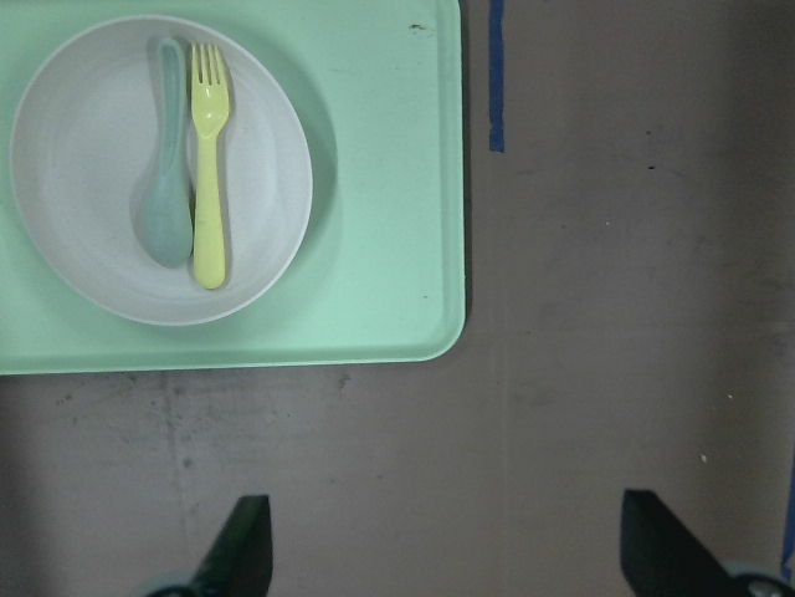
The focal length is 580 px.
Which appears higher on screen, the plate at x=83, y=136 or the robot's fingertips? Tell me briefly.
In the picture, the plate at x=83, y=136 appears higher than the robot's fingertips.

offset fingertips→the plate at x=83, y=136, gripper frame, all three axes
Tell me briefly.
Should be 22.9 cm left, 14.5 cm up and 24.5 cm forward.

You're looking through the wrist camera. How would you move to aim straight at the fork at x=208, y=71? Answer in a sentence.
I'd say 14.0 cm left and 18.4 cm up.

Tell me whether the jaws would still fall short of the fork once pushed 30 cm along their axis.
nope

